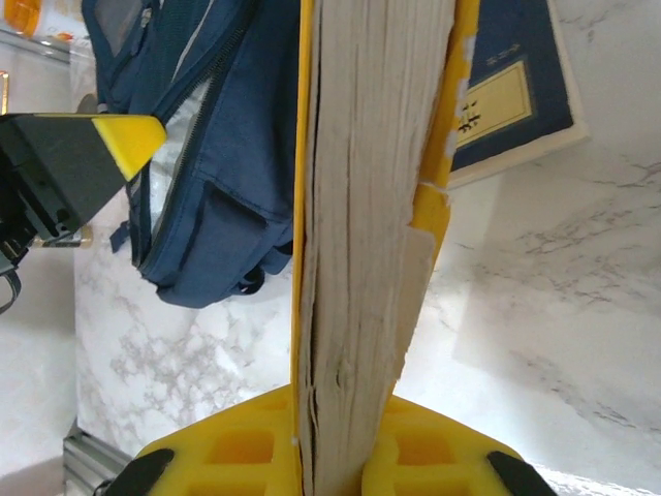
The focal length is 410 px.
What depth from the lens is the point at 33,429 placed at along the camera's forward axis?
689 millimetres

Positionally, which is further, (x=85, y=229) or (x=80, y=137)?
(x=85, y=229)

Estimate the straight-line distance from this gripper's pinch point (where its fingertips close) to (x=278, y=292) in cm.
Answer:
24.0

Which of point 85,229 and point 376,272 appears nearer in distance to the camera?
point 376,272

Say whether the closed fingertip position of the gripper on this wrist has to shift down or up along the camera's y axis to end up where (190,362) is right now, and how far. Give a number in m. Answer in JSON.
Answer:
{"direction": "down", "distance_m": 0.080}

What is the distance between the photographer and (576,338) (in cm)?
18.6

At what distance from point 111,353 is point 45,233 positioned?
0.427 metres

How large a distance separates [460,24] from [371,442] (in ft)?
0.211

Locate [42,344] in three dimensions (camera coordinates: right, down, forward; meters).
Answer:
(-0.507, 0.165, 0.710)

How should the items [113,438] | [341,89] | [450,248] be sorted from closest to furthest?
1. [341,89]
2. [450,248]
3. [113,438]

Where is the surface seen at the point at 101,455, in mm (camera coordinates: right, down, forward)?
(-345, 308, 608)

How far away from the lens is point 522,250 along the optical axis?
20.3 centimetres

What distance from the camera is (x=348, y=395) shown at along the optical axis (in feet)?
0.208

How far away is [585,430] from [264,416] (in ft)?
0.573

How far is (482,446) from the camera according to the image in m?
0.065

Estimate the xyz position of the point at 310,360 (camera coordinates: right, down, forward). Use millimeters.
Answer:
(-3, 16, 61)

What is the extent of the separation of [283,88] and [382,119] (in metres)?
0.195

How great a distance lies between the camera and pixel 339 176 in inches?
2.23

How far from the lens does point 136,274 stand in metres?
0.521

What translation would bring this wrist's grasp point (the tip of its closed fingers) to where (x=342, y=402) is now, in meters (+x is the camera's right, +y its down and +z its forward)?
(0.001, -0.012, -0.030)

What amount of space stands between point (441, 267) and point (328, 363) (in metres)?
0.183

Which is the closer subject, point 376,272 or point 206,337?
point 376,272

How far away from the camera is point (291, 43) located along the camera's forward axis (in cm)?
23.0

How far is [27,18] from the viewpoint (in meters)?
0.526

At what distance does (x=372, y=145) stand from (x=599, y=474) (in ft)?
0.663

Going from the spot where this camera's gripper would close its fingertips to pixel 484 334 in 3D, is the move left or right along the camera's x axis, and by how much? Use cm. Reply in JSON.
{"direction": "right", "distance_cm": 8.1}

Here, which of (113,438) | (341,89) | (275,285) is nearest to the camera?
(341,89)
